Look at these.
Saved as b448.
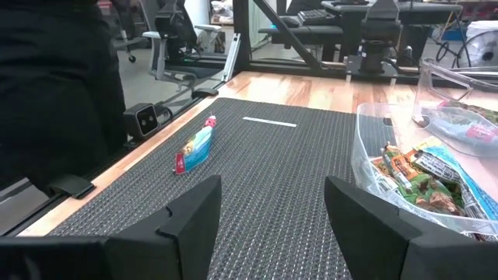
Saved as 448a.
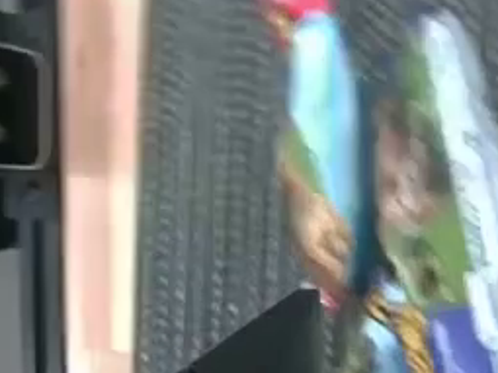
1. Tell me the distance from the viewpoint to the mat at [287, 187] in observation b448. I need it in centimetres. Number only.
31.9
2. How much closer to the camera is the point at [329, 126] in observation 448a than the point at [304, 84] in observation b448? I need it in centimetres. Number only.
48.9
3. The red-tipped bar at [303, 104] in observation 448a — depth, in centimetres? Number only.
18.0
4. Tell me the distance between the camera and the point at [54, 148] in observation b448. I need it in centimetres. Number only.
33.7
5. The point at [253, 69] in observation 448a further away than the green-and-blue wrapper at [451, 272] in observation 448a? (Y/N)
Y.
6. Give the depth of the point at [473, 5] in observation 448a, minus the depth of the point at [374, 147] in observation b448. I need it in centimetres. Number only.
-15.9
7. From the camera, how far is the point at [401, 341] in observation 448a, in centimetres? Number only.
17.2
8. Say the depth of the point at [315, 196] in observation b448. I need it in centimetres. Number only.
30.6
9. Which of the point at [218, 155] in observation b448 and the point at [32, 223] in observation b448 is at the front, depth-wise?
point at [32, 223] in observation b448
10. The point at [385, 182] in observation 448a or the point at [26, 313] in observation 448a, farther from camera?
point at [26, 313] in observation 448a
